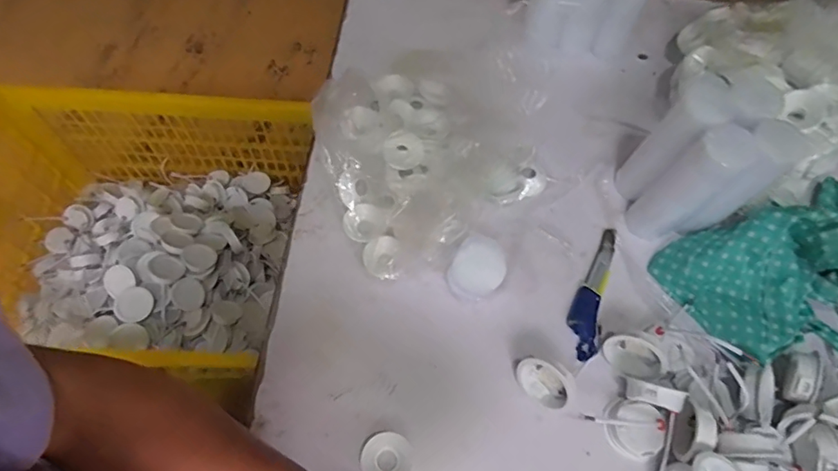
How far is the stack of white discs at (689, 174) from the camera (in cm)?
64.3
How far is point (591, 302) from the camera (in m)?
0.670
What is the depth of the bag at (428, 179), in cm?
71.7
